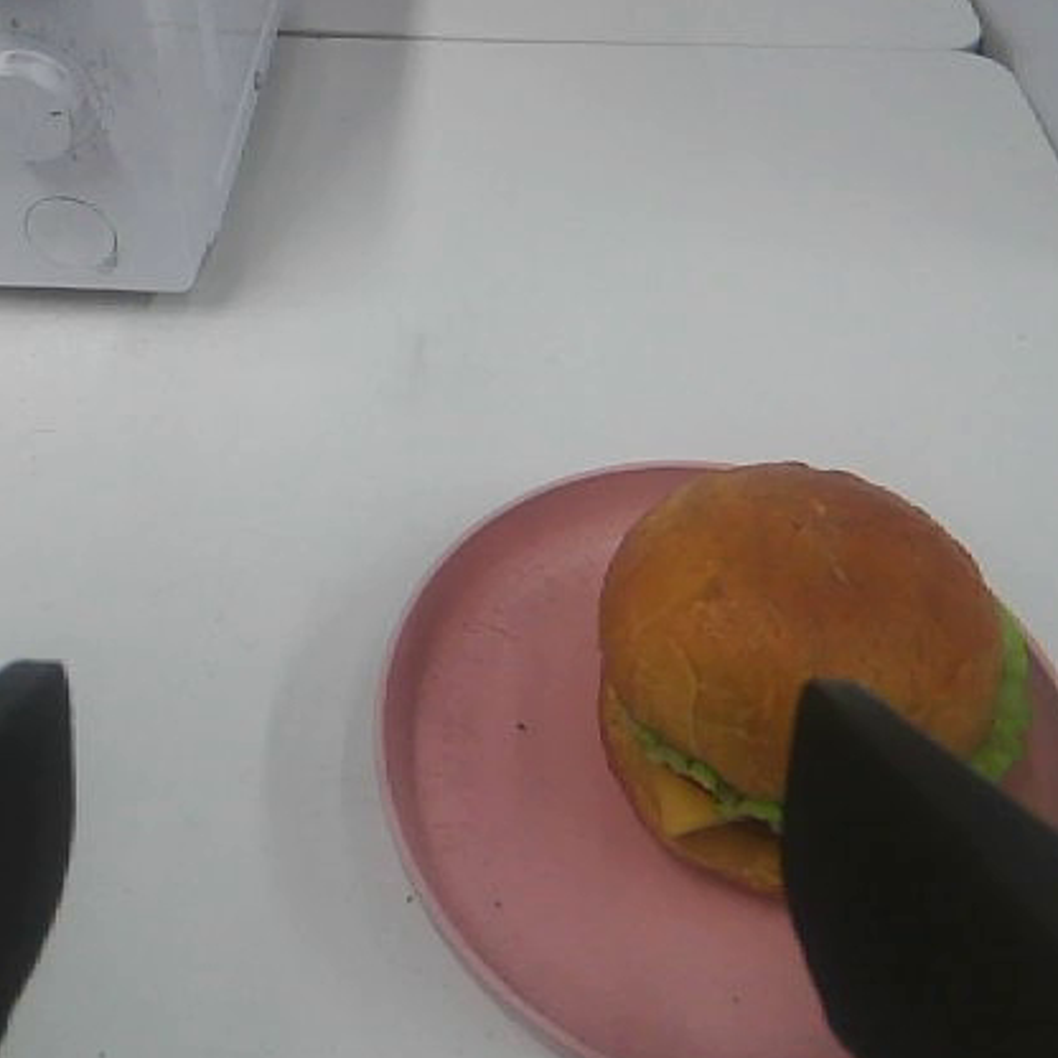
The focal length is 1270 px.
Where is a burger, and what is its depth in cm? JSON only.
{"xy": [799, 626], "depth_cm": 30.1}
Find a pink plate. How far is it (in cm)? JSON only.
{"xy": [494, 782], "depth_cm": 38.1}
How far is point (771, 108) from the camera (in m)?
0.644
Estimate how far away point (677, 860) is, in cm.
36.6
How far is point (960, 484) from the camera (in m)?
0.477
